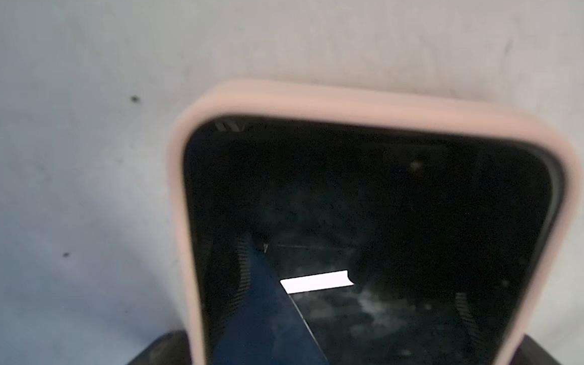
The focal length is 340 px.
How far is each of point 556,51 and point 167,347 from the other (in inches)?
4.20

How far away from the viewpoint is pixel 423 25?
57 millimetres

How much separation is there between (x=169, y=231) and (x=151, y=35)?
0.041m

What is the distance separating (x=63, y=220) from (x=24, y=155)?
1.5 centimetres

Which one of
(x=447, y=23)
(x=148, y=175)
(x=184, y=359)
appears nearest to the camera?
(x=447, y=23)

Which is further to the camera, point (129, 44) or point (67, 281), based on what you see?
point (67, 281)

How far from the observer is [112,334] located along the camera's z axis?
0.330 ft

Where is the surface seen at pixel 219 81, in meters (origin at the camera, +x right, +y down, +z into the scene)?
(-0.013, -0.018, 0.066)

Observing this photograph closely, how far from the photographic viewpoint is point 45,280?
9.2 centimetres

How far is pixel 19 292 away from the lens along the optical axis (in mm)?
94

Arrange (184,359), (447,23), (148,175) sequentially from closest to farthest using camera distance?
(447,23) < (148,175) < (184,359)

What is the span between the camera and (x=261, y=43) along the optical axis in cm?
6.2

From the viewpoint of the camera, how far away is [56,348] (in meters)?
0.104

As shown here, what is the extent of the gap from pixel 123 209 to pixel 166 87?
0.029 metres

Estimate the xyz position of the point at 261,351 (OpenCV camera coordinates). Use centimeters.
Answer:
(-0.7, 4.1, 9.5)

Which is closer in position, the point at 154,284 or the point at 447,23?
the point at 447,23

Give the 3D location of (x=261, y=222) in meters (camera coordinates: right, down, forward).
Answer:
(-0.006, 0.008, 0.077)

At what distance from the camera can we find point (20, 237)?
0.283 ft

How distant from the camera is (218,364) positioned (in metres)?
0.098

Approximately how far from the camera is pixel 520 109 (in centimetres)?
6.4

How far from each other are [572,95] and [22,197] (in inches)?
4.62

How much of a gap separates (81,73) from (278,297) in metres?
0.060

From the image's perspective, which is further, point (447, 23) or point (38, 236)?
point (38, 236)
